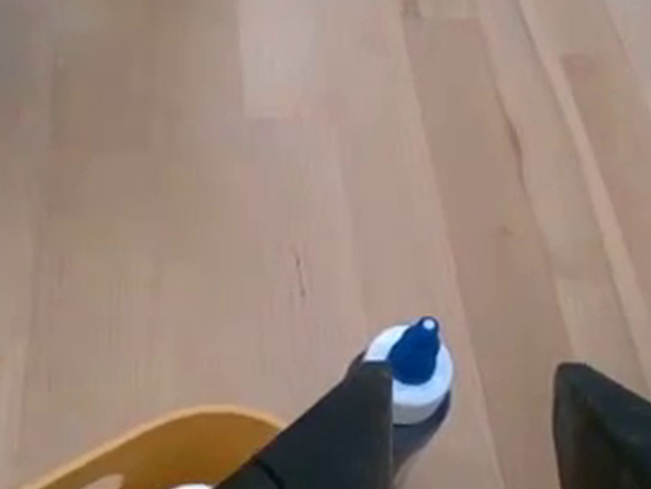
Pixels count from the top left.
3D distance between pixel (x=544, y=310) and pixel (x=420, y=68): 0.161 m.
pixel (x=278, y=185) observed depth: 0.383 m.
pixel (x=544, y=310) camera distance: 0.361 m.
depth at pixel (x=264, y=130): 0.401 m.
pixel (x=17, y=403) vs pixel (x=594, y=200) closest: Pixel (x=17, y=403).
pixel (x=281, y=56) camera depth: 0.433 m.
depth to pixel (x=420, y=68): 0.442 m.
